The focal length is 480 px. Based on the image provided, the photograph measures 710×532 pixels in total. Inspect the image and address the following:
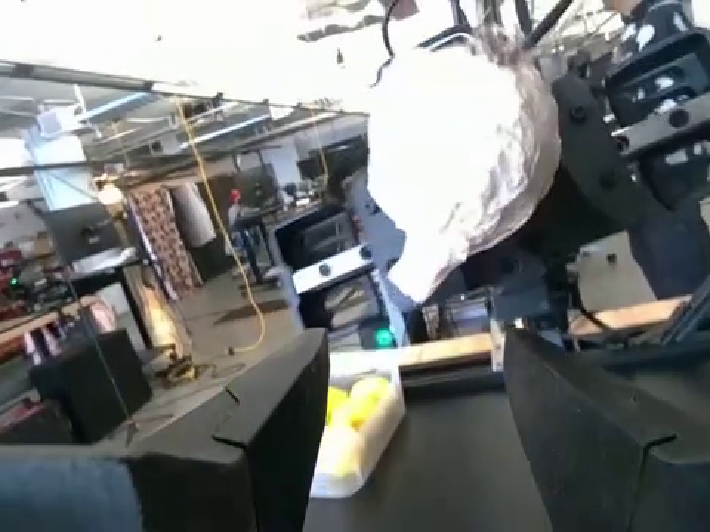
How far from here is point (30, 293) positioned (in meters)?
3.550

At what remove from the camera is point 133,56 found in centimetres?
452.7

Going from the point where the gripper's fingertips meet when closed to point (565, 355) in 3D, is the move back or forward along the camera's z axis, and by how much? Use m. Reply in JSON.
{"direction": "back", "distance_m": 0.022}

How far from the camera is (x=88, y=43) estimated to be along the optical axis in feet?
13.591

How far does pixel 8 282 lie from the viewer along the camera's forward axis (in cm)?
351.1

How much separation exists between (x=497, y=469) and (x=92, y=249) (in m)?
4.030

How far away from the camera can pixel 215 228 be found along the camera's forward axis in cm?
500.0

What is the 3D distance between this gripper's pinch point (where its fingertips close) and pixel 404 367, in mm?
643

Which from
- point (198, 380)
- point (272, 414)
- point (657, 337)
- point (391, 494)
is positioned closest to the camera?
point (272, 414)

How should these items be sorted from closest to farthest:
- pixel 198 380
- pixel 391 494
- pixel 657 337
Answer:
pixel 391 494
pixel 657 337
pixel 198 380

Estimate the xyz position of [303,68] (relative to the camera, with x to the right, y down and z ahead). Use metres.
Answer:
(-0.513, -1.995, 4.879)

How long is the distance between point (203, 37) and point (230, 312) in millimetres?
2663

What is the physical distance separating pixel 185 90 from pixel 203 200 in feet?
3.488

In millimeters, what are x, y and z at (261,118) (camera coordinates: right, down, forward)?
(-953, -1498, 4940)

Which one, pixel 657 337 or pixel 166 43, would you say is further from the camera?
pixel 166 43

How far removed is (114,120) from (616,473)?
547.7 centimetres

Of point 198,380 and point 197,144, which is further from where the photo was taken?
point 197,144

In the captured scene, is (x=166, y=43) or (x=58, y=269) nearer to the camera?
(x=58, y=269)

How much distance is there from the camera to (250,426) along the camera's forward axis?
0.063 m

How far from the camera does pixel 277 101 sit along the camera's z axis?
4.922m

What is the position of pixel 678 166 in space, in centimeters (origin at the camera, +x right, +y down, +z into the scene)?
(11.9, -3.7, 16.9)

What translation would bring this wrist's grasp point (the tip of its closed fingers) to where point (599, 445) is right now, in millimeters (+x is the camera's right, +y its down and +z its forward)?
(20, 6, -42)

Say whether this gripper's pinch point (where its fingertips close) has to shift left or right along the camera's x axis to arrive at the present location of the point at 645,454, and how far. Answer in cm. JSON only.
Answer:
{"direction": "right", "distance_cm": 2.0}

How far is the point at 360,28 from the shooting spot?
15.843 ft

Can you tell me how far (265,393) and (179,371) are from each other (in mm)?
3871

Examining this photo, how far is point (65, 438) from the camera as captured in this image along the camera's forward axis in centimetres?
293.7

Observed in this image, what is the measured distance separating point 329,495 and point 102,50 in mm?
4901
